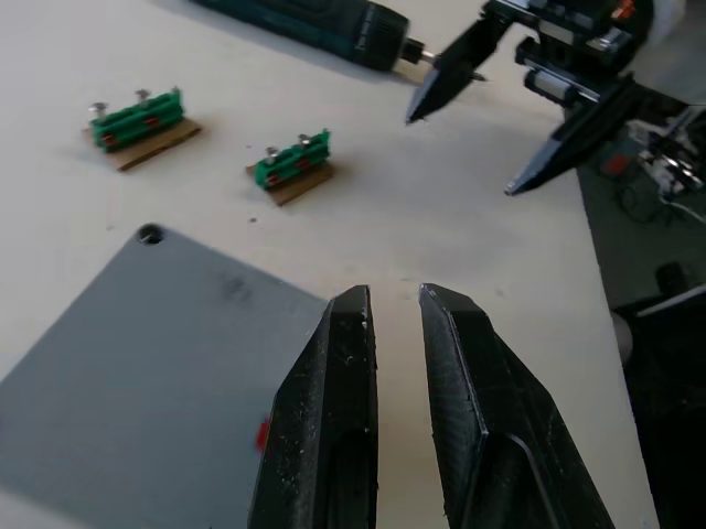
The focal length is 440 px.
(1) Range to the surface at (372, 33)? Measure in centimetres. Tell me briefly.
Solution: Maybe 27.2 cm.
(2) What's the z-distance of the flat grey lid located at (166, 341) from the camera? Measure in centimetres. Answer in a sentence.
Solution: I'd estimate 11.5 cm.
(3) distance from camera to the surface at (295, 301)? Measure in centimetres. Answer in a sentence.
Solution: The surface at (295, 301) sits about 12.8 cm away.
